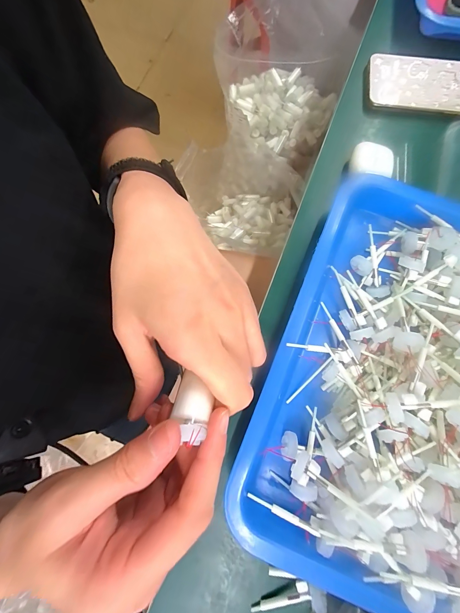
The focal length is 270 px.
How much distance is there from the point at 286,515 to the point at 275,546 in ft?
0.063

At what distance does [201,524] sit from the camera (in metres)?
0.124

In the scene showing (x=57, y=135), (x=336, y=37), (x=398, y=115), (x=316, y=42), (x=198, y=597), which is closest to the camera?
(x=57, y=135)

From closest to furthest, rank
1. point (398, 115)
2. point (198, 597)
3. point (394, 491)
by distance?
point (394, 491), point (198, 597), point (398, 115)

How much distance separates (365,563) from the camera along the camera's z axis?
0.671ft

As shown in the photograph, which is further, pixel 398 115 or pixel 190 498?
pixel 398 115

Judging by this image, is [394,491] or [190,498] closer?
[190,498]

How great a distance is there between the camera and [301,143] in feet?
2.041

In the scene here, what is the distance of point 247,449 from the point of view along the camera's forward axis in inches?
9.21

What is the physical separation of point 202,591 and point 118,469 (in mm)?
185

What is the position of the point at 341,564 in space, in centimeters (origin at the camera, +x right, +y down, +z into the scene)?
(8.1, 18.3, 20.5)

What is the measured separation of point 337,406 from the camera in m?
0.241

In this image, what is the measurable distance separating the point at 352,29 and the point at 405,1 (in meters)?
0.293

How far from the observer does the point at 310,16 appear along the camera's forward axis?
58.0cm

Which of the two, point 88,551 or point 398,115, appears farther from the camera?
point 398,115

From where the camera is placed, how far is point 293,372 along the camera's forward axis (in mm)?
243

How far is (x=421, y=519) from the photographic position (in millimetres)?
197

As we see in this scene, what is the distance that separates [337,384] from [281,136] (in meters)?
0.621

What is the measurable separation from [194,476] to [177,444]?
0.057ft

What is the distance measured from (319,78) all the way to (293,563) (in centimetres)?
94.6

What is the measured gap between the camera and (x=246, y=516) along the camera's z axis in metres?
0.216

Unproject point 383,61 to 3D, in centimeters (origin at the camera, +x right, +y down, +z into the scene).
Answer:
(18.7, -29.9, 28.7)

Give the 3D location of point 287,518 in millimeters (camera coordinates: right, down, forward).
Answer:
(45, 158, 216)
